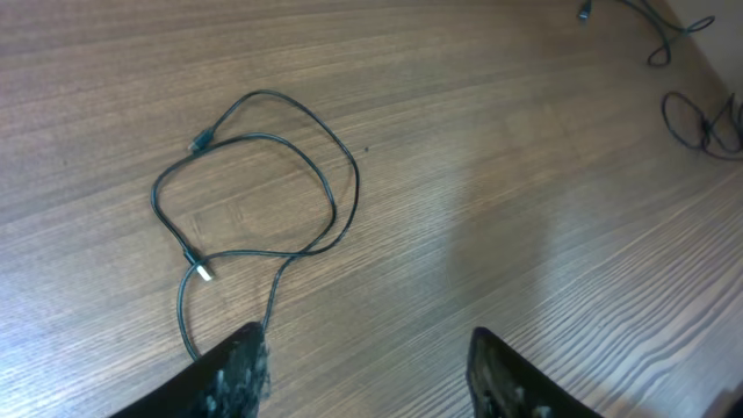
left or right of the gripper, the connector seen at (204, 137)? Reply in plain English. Left, as far as I can tell.
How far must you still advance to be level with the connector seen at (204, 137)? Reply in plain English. Around 26.0 cm to go.
